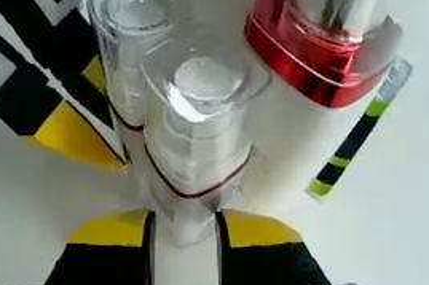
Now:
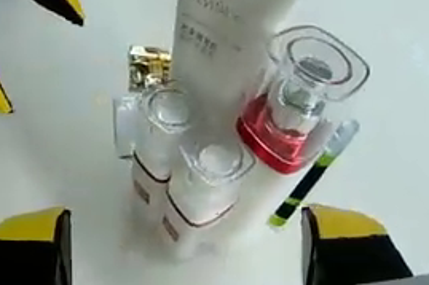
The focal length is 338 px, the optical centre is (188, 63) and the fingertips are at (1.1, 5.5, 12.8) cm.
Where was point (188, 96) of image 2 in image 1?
out of view
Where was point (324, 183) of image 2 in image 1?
[376, 137]
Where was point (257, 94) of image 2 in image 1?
out of view
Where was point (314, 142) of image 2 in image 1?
[373, 54]
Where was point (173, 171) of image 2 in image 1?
[147, 109]
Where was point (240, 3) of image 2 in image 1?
out of view
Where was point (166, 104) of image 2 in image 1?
[128, 1]
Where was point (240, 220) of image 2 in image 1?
[265, 188]
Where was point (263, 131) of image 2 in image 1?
[290, 34]
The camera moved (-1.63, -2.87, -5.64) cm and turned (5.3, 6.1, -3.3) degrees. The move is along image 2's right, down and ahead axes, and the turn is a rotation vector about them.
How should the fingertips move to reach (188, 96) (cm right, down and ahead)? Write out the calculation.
Match in image 1: out of view, so can't triangulate
Depth by eye ≈ 16.2 cm
Right of the camera = (x - centre x) × depth / focal length = (188 - 188) × 16.2 / 338 = 0.0 cm
Down from the camera = (y - centre y) × depth / focal length = (96 - 63) × 16.2 / 338 = 1.6 cm
Offset = (right, down, depth) - fingertips = (0.0, 1.6, 16.2) - (1.1, 5.5, 12.8) = (-1.1, -3.9, 3.4) cm
If I closed now, would that point be between the fingertips? no
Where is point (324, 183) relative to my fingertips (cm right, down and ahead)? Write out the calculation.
Match in image 1: (376, 137)
Lens distortion: too large to triangulate
Depth by eye ≈ 26.7 cm
Right of the camera ≈ 12.0 cm
Down from the camera ≈ 10.6 cm
Offset = (right, down, depth) - fingertips = (12.0, 10.6, 26.7) - (1.1, 5.5, 12.8) = (10.9, 5.1, 13.9) cm
If I closed now, would that point be between the fingertips? no
